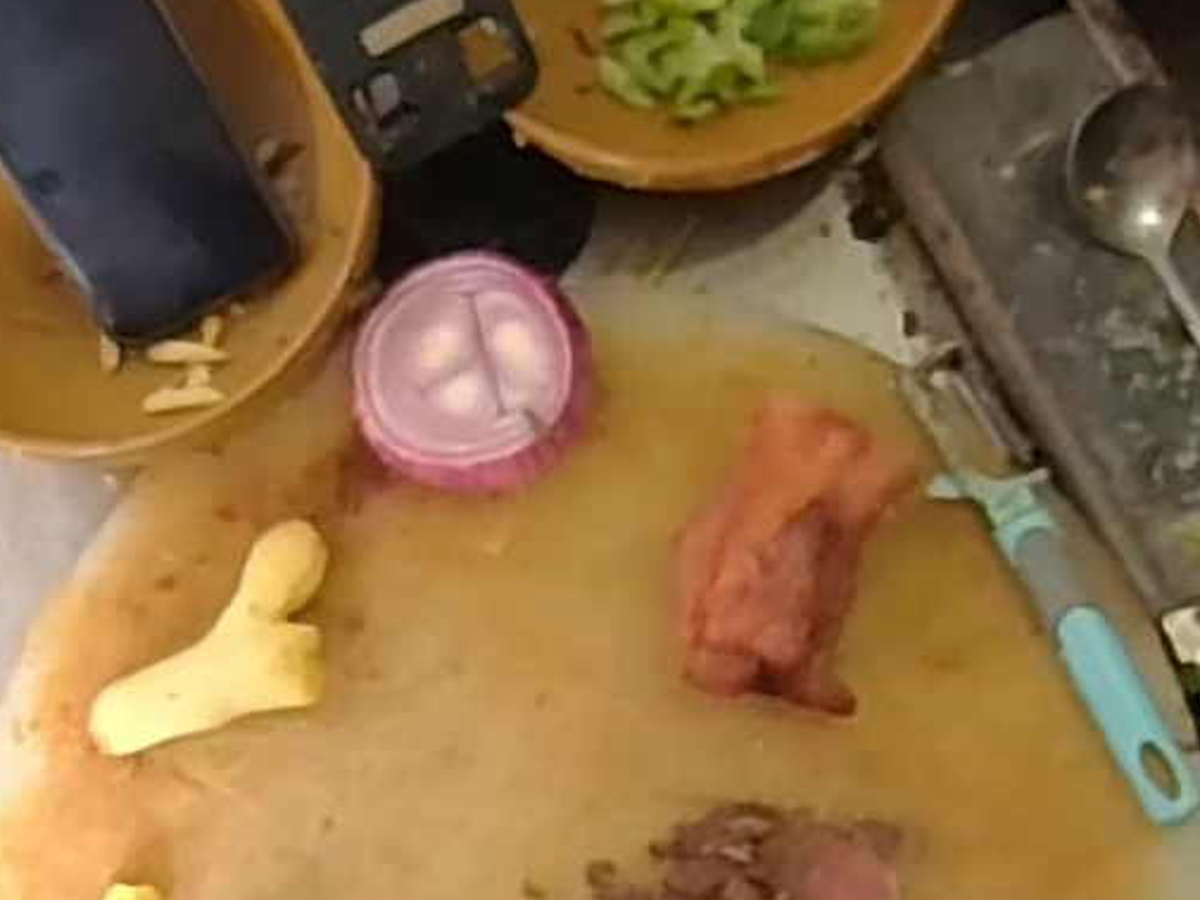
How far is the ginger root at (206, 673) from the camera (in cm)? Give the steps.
Endpoints: (95, 750), (319, 531)
Actual size ≈ 11.0 cm
Size in pixels = √((319 - 95)² + (750 - 531)²) = 313 px
Focal length ≈ 1550 px
Depth = focal length × actual size / size in pixels = 1550 × 11.0 / 313 = 54.5 cm
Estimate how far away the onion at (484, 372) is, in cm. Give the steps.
Endpoints: (469, 251), (469, 493)
Actual size ≈ 8.4 cm
Size in pixels = 493 - 251 = 242 px
Depth = focal length × actual size / size in pixels = 1550 × 8.4 / 242 = 53.8 cm
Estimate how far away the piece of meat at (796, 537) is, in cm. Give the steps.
Endpoints: (819, 402), (733, 699)
Actual size ≈ 10.4 cm
Size in pixels = √((819 - 733)² + (699 - 402)²) = 309 px
Depth = focal length × actual size / size in pixels = 1550 × 10.4 / 309 = 52.2 cm
